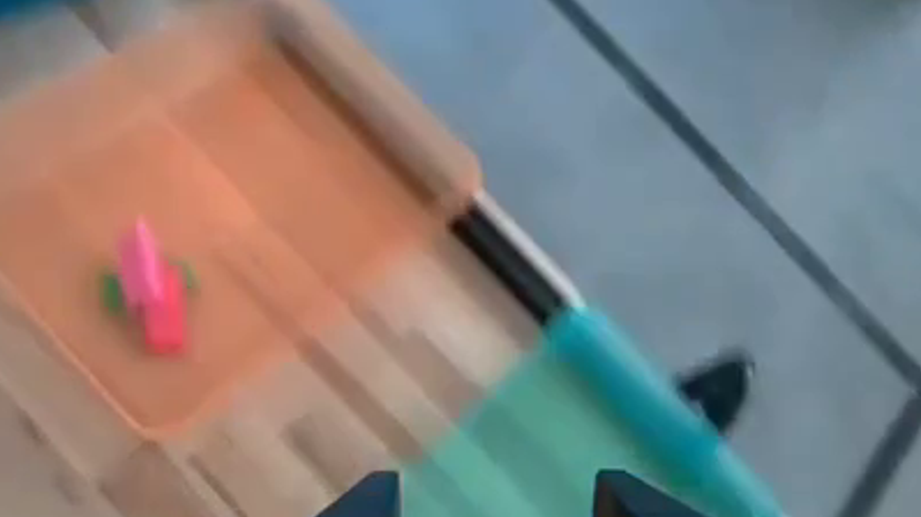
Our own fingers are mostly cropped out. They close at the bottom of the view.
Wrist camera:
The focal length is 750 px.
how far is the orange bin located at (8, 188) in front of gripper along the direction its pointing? Still 13.2 in.
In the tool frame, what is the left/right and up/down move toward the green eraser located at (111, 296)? It's 7.7 in to the left and 2.1 in down in the gripper's frame.
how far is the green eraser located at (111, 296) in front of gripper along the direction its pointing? Still 12.4 in.
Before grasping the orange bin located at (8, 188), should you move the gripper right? no
